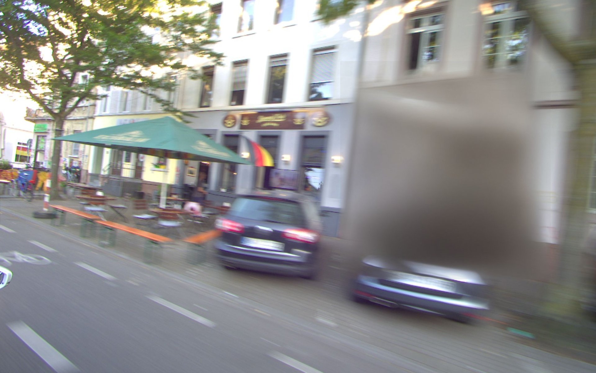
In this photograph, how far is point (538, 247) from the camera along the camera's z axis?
789 cm

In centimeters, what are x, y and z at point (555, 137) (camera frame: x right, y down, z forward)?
(663, -142, 792)

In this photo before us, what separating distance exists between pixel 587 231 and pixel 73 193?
1614 cm

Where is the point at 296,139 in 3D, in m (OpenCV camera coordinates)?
(-0.11, -2.07, 11.96)

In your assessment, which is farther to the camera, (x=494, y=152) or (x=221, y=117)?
(x=221, y=117)

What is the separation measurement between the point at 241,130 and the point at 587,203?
38.3 ft

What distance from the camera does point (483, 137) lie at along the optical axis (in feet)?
30.7

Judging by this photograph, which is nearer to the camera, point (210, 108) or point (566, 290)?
point (566, 290)

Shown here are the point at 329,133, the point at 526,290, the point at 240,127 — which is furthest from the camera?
the point at 240,127

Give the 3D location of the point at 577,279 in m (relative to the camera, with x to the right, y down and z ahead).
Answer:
(3.67, 1.07, 4.04)

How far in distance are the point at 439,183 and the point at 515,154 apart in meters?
2.07

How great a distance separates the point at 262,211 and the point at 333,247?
4356 millimetres

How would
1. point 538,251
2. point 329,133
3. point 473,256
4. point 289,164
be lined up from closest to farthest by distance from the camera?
point 473,256
point 538,251
point 329,133
point 289,164

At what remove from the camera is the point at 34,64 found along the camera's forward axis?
11.4 metres

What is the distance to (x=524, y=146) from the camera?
8209 mm

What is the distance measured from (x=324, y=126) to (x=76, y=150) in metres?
19.4

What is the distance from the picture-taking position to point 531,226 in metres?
8.04

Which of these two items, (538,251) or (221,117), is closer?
(538,251)

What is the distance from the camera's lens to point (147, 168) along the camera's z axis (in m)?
17.0

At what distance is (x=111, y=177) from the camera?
61.2ft

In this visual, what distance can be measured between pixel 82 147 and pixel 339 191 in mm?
19083

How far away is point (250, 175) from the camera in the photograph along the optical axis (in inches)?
515

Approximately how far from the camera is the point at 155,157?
16.6 meters
